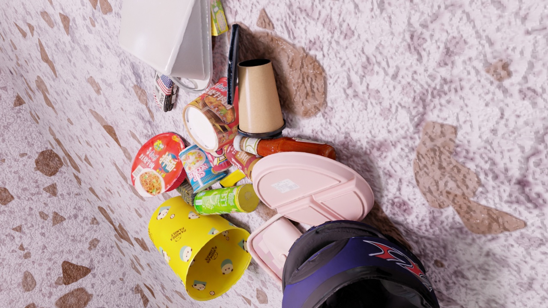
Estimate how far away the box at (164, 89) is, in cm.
98.6
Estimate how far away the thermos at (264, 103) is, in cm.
71.9
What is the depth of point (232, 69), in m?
0.696
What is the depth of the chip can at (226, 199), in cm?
102.6
